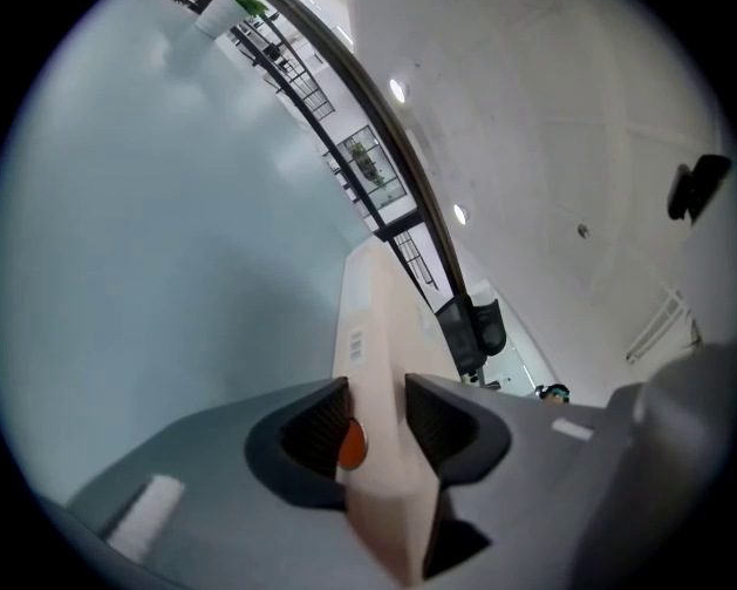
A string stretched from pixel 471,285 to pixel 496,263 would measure 80cm.
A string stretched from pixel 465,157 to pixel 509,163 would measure 130cm.
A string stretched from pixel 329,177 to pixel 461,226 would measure 594cm.
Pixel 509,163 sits 231cm from the camera.
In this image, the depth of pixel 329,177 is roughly 40cm.
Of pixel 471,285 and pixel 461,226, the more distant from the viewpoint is pixel 461,226.
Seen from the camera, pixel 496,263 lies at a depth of 357cm.
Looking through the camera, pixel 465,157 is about 326cm away.
